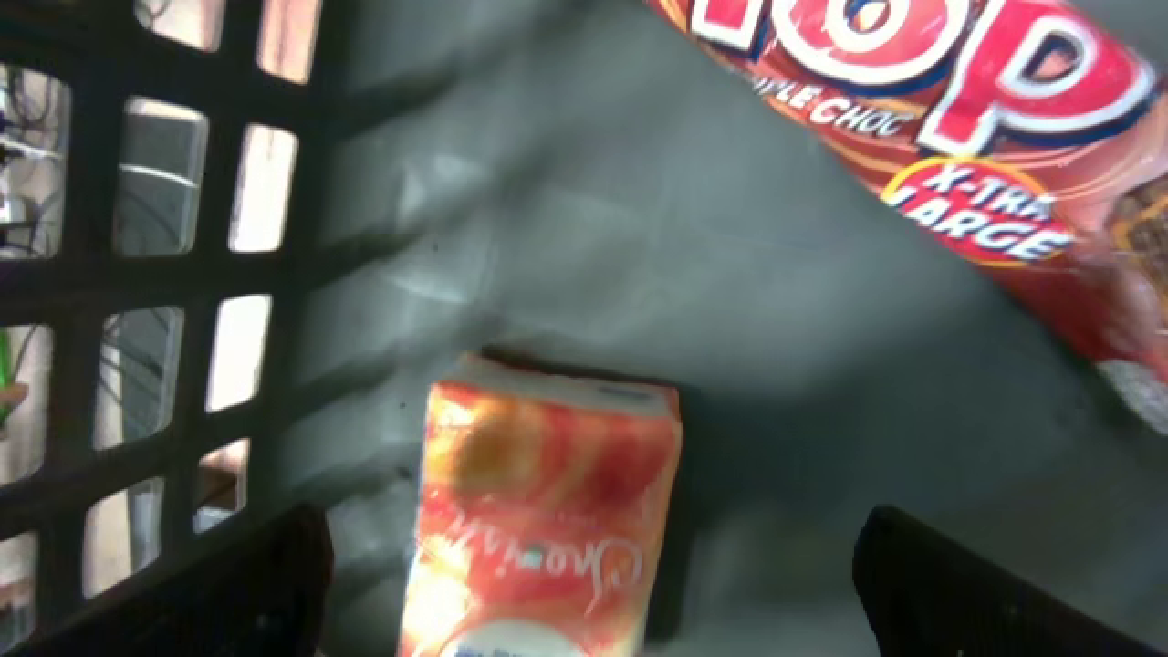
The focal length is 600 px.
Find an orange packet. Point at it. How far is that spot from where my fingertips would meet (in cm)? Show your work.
Where the fingertips would meet: pixel (581, 538), depth: about 9.5 cm
Orange packet: pixel (553, 448), depth: about 11.6 cm
Ahead = object depth - fingertip depth = 11.6 - 9.5 = 2.1 cm
Right of the fingertips: about -0.6 cm
Down from the fingertips: about -1.0 cm
Straight-line distance = sqrt(ahead^2 + right^2 + down^2) = sqrt(2.1^2 + (-0.6)^2 + (-1.0)^2) = 2.4 cm
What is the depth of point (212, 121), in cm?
10.3
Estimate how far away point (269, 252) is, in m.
0.13
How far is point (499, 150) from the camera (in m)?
0.14
